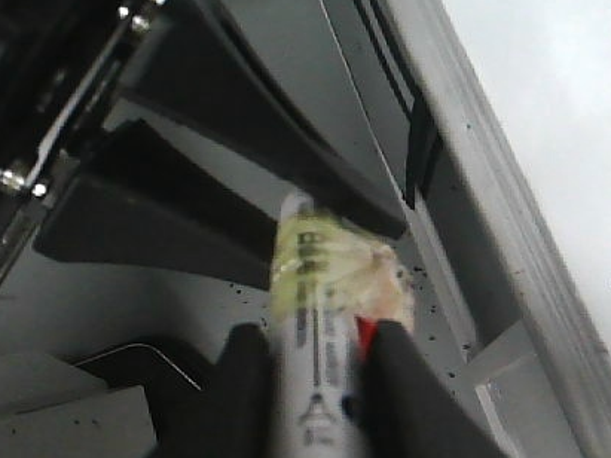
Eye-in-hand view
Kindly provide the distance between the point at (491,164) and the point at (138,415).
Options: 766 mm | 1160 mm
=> 766 mm
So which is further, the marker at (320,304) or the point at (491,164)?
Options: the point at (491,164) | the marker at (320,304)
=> the point at (491,164)
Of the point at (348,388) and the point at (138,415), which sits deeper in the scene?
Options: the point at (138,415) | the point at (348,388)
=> the point at (138,415)
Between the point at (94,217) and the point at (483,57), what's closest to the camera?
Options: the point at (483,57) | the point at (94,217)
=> the point at (94,217)
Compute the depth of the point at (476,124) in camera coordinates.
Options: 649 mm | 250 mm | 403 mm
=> 250 mm
